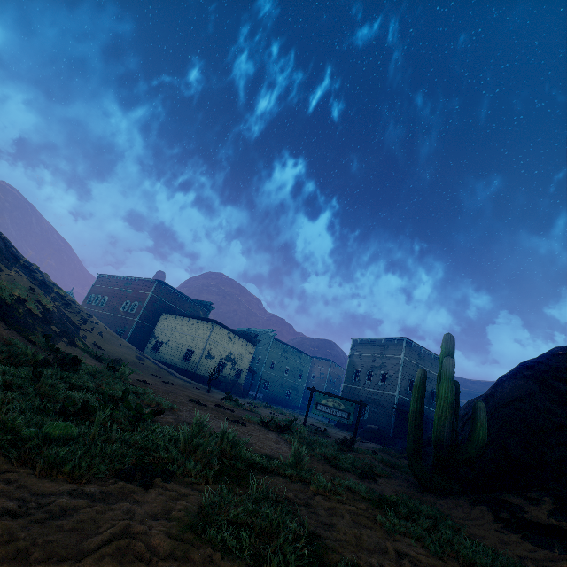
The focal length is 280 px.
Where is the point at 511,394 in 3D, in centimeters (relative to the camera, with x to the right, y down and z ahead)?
(731, 356, 908)

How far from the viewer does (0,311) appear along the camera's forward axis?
377 inches

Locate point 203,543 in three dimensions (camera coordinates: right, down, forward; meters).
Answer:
(-0.57, 1.85, 2.02)

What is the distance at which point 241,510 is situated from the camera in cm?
267

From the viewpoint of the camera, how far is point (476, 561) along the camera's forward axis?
340 centimetres

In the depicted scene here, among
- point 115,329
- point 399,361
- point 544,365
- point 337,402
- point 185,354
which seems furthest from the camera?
point 115,329

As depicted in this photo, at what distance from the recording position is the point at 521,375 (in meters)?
9.45

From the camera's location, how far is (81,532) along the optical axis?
1771 mm

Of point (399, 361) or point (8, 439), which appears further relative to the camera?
point (399, 361)

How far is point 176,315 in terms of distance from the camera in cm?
3838

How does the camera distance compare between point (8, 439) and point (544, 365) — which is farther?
point (544, 365)

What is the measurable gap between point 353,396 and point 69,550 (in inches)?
1400

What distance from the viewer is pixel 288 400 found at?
184ft

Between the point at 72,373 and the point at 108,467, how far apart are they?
5473mm

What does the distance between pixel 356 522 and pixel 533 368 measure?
9476 millimetres

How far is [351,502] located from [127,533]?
11.8 feet

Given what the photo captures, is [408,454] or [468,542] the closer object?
[468,542]

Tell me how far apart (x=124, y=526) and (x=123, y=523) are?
0.02m

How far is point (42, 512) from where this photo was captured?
5.91 ft

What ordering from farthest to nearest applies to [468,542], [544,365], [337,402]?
[337,402], [544,365], [468,542]

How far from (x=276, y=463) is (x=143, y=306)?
39.5 meters

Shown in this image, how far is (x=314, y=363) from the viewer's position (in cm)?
7475

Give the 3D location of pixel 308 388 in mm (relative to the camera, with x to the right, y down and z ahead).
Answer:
(1503, 6249, 16875)
